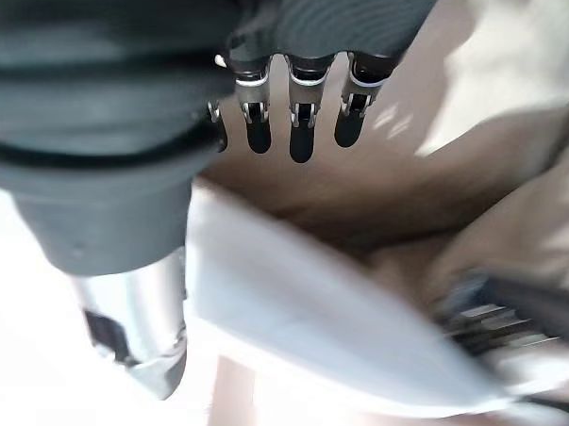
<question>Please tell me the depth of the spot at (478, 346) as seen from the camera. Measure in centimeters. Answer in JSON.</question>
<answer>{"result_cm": 26.2}</answer>
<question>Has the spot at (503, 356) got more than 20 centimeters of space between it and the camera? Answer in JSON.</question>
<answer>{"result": true}</answer>
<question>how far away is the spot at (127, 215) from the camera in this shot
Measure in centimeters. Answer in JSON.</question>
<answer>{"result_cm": 8.5}</answer>
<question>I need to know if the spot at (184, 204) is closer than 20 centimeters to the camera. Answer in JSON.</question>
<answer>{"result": true}</answer>
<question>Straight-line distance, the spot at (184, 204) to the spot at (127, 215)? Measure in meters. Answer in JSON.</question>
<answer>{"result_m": 0.043}</answer>
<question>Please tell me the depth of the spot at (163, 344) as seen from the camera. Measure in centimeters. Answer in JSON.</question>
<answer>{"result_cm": 16.3}</answer>
